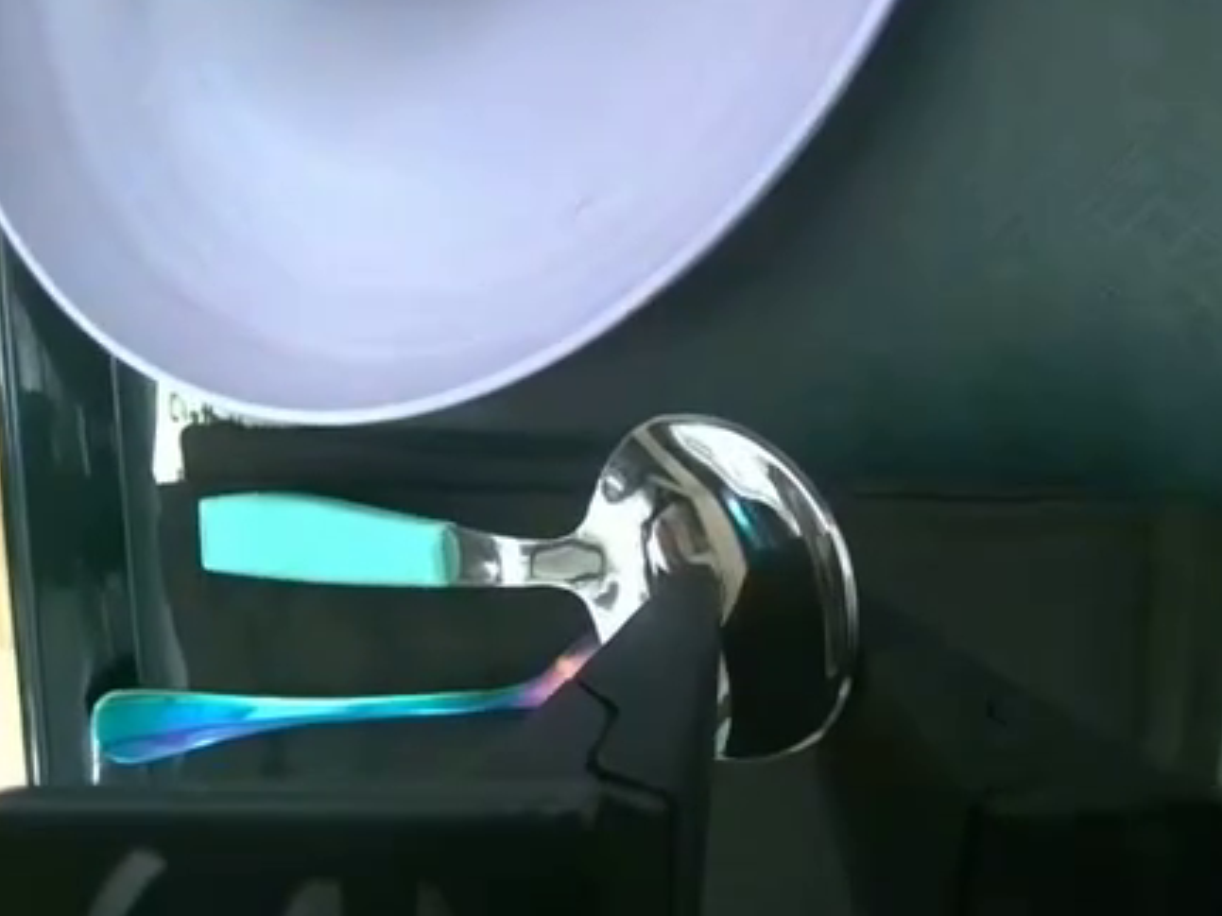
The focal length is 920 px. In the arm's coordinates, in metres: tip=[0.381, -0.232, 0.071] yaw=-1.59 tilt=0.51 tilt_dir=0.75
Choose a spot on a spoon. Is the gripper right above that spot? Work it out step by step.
Spoon: pixel (707, 509)
Spot straight below the gripper: (758, 594)
Offset right in the picture ≈ -0.005 m
Offset up in the picture ≈ 0.010 m
Picture right, in the arm's axes = (cos(yaw), sin(yaw)) = (cos(-1.59), sin(-1.59)) = (-0.019, -1.000)
Picture up, in the arm's axes = (-sin(yaw), cos(yaw)) = (1.000, -0.019)
Move = offset right × picture right + offset up × picture up = -0.005 × (-0.019, -1.000) + 0.010 × (1.000, -0.019) = (0.010, 0.005) m
Goal = tip + move = (0.381, -0.232) + (0.010, 0.005) = (0.391, -0.227) m
Length of the move = √(0.010² + 0.005²) = 0.011 m
Lined up (within 0.02 m)? 0.011 < 0.02, so yes
